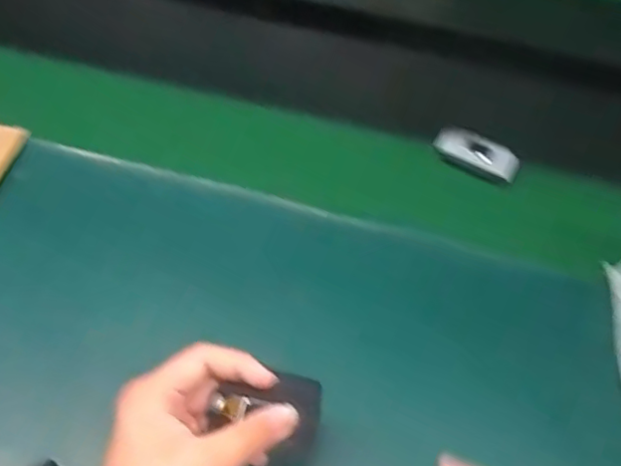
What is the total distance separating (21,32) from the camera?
0.95m

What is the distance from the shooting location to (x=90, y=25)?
917mm

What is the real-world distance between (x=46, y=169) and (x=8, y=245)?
0.269 feet

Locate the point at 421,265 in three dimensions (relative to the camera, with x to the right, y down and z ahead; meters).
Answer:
(0.108, 0.031, 0.584)

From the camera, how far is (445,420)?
0.55 m

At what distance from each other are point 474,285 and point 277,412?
0.28m

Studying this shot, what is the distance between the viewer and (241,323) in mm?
563

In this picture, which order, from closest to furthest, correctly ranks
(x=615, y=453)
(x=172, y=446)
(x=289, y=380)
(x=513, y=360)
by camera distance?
(x=172, y=446) < (x=289, y=380) < (x=615, y=453) < (x=513, y=360)

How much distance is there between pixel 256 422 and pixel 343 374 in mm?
227

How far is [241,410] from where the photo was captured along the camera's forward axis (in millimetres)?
380

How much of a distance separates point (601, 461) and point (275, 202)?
0.35 meters

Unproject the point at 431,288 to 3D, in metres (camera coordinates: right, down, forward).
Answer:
(0.117, 0.053, 0.582)

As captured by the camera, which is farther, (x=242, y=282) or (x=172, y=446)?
(x=242, y=282)

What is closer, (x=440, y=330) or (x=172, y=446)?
(x=172, y=446)

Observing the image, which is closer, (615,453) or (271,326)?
(615,453)

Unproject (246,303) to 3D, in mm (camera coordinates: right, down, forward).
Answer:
(-60, 66, 566)

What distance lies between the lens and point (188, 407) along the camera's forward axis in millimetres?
377

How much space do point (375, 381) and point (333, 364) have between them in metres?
0.04

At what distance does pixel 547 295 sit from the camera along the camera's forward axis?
21.53 inches

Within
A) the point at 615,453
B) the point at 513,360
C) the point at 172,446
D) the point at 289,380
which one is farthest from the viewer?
the point at 513,360

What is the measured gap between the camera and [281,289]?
1.894 feet

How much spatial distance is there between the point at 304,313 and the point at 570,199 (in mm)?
280

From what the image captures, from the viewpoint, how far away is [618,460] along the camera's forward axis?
0.46 metres
